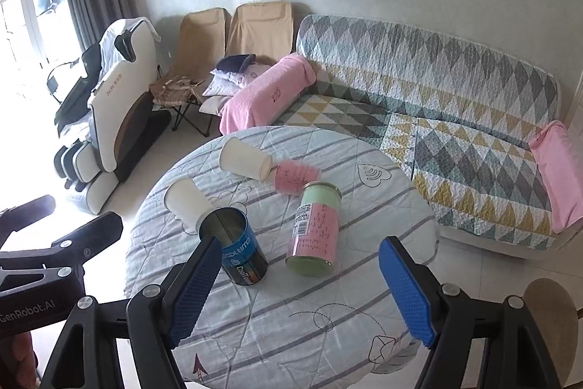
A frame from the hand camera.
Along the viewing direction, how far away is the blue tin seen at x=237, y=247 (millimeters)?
284 mm
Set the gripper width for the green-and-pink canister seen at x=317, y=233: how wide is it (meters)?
0.063 m
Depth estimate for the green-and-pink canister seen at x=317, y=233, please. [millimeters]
332 mm
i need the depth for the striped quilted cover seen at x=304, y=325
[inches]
11.8 in
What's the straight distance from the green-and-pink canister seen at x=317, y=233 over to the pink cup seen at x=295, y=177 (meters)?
0.121 m
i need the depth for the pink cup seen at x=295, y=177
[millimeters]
423 mm
